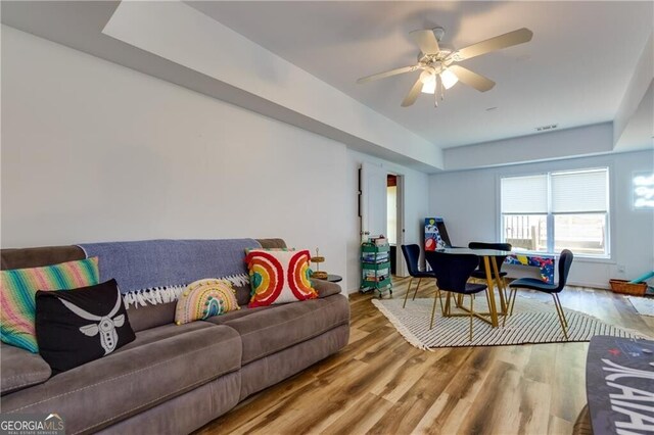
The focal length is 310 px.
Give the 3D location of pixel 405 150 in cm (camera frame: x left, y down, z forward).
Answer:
(-130, -111, 514)

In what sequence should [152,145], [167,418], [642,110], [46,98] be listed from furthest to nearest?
1. [642,110]
2. [152,145]
3. [46,98]
4. [167,418]

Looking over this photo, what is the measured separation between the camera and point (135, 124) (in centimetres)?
237

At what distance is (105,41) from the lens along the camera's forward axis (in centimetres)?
200

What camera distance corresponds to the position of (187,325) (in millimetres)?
1977

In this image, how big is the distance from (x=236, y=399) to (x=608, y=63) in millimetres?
4357

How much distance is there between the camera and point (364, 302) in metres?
4.27

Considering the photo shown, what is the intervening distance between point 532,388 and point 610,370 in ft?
2.93

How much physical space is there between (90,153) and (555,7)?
3499mm

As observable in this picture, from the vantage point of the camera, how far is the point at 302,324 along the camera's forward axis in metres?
2.18

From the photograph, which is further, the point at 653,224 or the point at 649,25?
the point at 653,224

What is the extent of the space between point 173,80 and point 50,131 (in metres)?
0.93

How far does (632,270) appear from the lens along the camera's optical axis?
4.96 metres

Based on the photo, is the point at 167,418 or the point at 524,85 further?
the point at 524,85

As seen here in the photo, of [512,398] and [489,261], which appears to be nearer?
[512,398]

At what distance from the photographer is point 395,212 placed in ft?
21.3

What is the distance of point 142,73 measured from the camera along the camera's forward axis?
7.88 feet

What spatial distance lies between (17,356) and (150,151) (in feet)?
5.35

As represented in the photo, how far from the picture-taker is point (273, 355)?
201 cm

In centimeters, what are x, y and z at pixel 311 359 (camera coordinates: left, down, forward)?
(12, 105, 228)

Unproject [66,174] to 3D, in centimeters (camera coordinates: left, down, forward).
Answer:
(173, -29, 206)

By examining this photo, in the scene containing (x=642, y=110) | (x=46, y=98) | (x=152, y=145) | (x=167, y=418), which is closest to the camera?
(x=167, y=418)

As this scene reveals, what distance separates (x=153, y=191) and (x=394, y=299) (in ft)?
11.0
